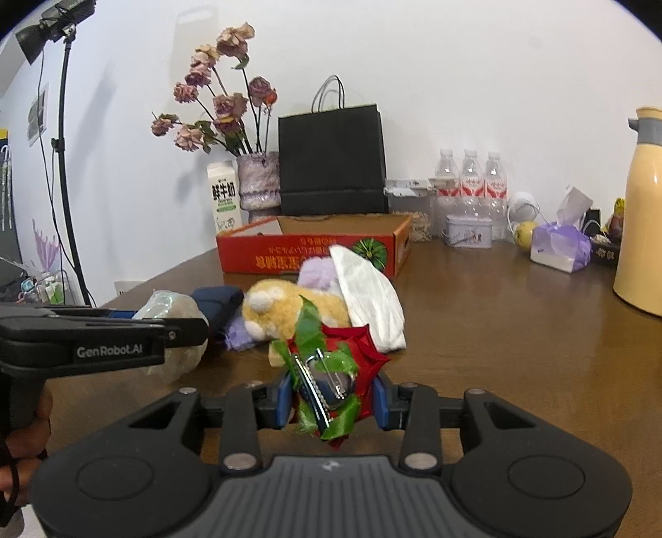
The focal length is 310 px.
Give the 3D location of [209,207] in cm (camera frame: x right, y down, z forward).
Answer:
(-39.8, -29.7, 91.5)

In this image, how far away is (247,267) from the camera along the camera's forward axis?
528 millimetres

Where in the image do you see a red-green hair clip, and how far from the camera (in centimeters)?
(331,381), 11.6 centimeters

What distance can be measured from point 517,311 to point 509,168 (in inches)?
19.94

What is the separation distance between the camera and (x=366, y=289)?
0.29m

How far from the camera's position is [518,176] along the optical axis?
632mm

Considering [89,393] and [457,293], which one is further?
[457,293]

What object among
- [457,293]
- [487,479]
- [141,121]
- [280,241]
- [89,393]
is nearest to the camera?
[487,479]

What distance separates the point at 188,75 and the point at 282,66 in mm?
300

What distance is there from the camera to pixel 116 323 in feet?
0.37

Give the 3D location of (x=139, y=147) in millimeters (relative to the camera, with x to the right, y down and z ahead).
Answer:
(-733, -575, 897)

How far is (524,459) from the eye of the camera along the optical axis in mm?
50

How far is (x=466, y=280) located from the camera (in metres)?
0.44

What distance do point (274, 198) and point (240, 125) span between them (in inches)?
8.13

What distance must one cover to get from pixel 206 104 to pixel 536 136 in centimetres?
96.0

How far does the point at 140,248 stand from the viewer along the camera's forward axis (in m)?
1.07

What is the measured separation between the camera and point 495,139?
61.4 centimetres

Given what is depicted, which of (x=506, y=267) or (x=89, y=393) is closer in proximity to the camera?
(x=89, y=393)
